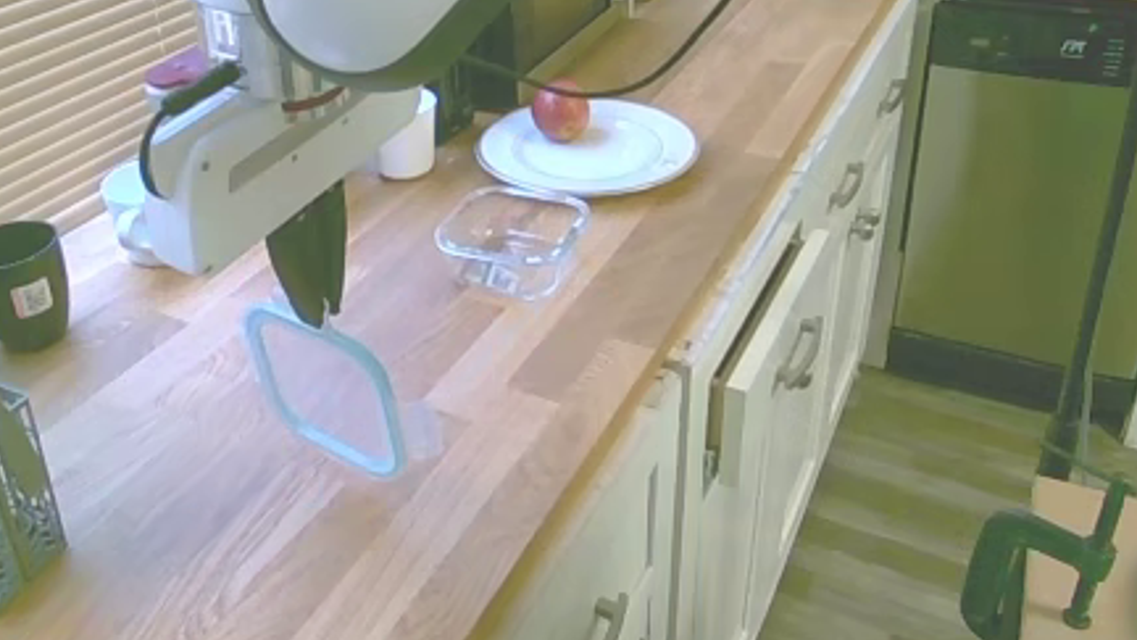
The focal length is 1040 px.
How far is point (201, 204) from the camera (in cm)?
50.5
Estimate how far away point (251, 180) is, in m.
0.533
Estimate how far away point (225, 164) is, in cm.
51.2
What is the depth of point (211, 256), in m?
0.523
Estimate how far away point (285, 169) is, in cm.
55.4
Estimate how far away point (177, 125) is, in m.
0.497
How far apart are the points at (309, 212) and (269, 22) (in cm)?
21.8
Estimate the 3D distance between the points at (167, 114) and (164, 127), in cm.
0.7
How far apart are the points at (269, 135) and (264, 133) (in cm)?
0.8
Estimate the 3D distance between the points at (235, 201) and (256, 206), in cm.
1.8
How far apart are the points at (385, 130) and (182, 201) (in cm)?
15.8
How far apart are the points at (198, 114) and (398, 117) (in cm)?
15.7
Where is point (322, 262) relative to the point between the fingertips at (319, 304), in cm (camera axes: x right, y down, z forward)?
0.6, -2.9, -3.2
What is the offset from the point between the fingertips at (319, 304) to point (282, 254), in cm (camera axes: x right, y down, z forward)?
-1.7, -3.4, -3.6
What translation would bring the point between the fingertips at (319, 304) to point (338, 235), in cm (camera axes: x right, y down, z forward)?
1.4, -4.5, -2.5
